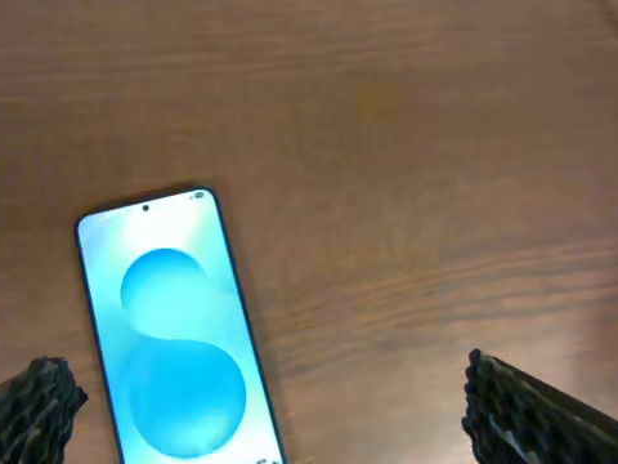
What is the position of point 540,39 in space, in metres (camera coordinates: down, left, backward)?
(-0.131, -0.157, -0.297)

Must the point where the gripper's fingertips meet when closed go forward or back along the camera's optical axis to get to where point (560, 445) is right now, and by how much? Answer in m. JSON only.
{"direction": "back", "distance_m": 0.025}

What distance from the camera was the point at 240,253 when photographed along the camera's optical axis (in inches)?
8.92

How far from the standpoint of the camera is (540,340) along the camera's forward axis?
0.820ft

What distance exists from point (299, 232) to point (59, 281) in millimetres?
129

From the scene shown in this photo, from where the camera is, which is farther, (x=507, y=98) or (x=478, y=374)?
(x=507, y=98)

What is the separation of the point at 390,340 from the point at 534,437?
0.520 ft

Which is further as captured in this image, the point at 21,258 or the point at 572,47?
the point at 572,47

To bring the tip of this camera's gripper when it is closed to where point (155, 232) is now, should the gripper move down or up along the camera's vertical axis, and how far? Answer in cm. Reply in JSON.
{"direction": "up", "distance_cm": 3.4}

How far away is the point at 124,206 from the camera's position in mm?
220

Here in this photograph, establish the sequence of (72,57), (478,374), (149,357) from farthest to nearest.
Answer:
(72,57) → (149,357) → (478,374)

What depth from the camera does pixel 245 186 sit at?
0.235 meters

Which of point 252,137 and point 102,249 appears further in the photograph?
point 252,137

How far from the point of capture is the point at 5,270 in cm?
20.1

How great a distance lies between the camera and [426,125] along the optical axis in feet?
0.870

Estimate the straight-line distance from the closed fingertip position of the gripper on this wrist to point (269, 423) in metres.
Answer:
0.130

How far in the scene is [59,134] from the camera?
0.221 m

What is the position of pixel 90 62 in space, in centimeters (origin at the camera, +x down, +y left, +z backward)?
(-9.9, 12.7, -23.2)

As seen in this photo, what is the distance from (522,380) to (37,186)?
0.233m

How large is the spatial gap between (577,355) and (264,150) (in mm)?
216

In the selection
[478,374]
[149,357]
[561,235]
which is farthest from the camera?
[561,235]

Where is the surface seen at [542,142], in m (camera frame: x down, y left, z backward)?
(-0.057, -0.149, -0.279)

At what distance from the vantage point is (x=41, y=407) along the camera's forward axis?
0.079m

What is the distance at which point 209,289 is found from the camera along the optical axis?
21.5 centimetres

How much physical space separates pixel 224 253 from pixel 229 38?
134 millimetres

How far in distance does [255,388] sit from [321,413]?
0.037m

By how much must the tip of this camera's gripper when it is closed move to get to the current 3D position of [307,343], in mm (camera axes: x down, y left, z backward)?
(25, -7, -128)
